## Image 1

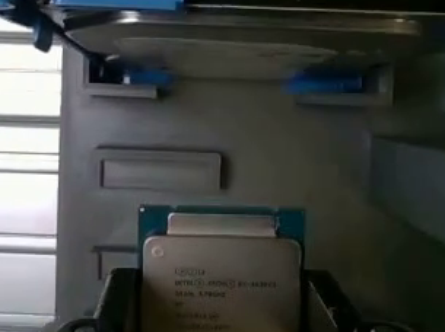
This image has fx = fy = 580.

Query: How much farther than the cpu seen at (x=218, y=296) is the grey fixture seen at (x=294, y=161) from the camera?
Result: 5.1 inches
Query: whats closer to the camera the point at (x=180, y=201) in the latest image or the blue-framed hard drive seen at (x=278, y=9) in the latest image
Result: the blue-framed hard drive seen at (x=278, y=9) in the latest image
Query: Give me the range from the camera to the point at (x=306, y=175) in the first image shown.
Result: 10.6 inches
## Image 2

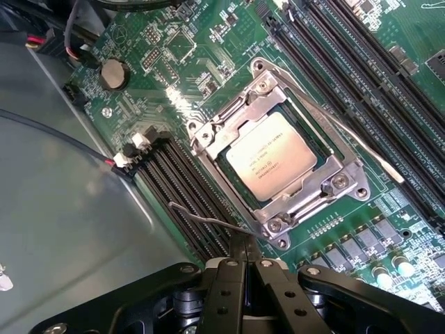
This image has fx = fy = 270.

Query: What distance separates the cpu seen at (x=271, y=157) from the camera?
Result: 6.3 inches
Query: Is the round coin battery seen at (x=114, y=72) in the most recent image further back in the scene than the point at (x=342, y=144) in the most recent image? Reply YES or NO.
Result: YES
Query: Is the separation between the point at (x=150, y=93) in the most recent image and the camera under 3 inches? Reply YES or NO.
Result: NO
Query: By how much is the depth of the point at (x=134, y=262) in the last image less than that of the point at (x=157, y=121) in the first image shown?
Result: 4.1 inches
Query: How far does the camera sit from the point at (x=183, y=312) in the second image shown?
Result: 3.9 inches
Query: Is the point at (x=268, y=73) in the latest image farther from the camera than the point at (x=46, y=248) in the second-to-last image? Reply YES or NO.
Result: NO
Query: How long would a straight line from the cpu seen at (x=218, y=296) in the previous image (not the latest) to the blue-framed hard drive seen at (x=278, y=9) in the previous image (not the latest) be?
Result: 2.7 inches
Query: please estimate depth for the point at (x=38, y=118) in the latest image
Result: 6.7 inches
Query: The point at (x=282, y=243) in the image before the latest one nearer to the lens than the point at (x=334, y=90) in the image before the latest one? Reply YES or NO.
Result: YES
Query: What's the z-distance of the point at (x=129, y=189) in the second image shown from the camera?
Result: 7.7 inches
